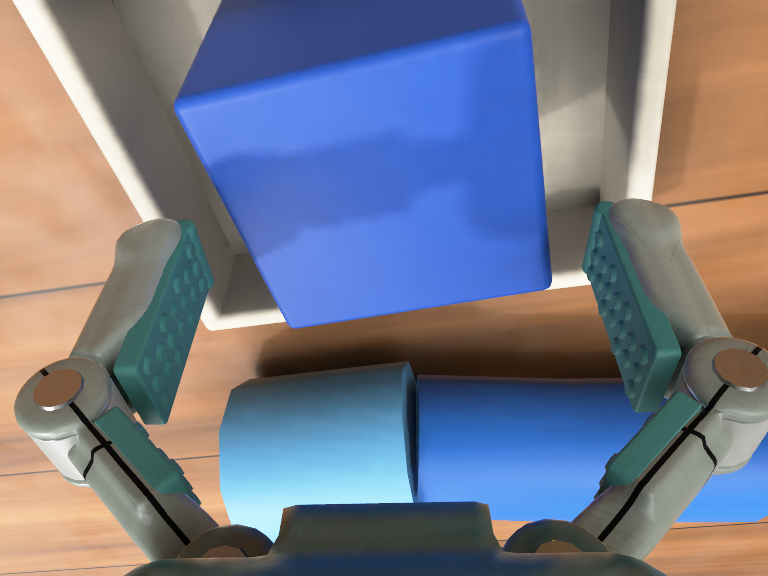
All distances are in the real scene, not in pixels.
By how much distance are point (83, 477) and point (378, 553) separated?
0.151 ft

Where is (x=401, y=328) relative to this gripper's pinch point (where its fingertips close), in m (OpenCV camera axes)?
(0.004, 0.023, 0.105)

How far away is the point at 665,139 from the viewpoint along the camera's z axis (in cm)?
17.0

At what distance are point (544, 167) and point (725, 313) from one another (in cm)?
9.2

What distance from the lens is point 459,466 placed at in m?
0.200

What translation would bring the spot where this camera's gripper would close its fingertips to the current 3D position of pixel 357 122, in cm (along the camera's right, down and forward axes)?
(-0.6, -1.7, -2.0)

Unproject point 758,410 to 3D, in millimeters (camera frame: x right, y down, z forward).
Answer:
(47, 15, 81)

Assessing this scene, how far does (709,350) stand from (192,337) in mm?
82

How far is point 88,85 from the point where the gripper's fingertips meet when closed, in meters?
0.070

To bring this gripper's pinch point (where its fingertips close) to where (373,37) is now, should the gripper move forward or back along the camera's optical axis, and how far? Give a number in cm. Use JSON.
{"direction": "back", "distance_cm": 2.3}

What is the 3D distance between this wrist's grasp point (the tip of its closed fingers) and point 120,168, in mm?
68

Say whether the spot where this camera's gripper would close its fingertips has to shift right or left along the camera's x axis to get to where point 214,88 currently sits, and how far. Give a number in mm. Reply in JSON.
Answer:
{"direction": "left", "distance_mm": 28}

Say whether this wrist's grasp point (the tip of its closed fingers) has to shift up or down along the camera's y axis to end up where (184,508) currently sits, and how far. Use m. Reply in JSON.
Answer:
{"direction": "down", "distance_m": 0.036}

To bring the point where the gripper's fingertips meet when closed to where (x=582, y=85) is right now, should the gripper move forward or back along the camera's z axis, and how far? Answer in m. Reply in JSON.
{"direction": "forward", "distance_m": 0.038}

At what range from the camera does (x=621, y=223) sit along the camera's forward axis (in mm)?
106

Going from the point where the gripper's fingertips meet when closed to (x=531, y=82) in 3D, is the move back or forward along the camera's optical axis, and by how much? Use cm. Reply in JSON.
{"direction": "back", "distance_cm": 2.4}

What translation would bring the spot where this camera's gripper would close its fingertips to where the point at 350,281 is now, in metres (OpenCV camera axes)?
(-0.008, 0.008, 0.005)

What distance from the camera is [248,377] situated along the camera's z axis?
0.246 metres

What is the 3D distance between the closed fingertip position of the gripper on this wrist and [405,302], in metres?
0.015

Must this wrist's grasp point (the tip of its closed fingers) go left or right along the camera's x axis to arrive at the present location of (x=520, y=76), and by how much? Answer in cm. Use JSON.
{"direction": "right", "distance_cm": 1.8}
